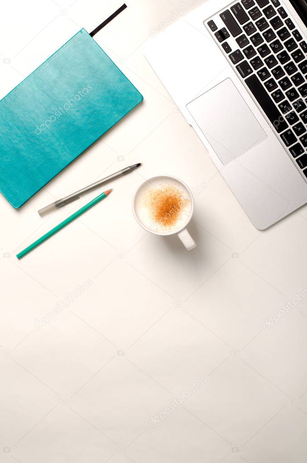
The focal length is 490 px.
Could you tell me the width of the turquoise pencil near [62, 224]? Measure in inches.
Probably around 0.3 in.

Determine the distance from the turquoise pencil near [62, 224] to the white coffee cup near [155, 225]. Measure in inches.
The distance is about 5.8 in.

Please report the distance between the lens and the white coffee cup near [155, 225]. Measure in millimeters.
Roughly 709 mm.

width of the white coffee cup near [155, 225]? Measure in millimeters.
Approximately 86 mm.

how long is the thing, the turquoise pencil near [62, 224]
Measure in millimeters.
About 178 mm.

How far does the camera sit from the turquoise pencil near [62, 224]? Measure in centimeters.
About 75.2 cm from the camera.

